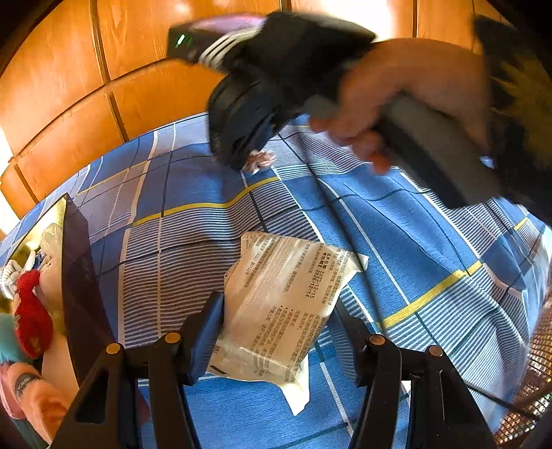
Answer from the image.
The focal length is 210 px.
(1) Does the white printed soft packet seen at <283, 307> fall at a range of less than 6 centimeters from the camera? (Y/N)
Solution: N
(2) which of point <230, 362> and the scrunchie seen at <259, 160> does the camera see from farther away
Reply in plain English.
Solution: Between the scrunchie seen at <259, 160> and point <230, 362>, the one that lies farther from the camera is the scrunchie seen at <259, 160>.
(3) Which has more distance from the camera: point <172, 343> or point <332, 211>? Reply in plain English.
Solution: Given point <332, 211> and point <172, 343>, the farther one from the lens is point <332, 211>.
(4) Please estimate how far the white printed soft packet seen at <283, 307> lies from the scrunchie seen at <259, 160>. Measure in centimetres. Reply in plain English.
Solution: In the real scene, the white printed soft packet seen at <283, 307> and the scrunchie seen at <259, 160> are separated by 15.9 centimeters, point to point.
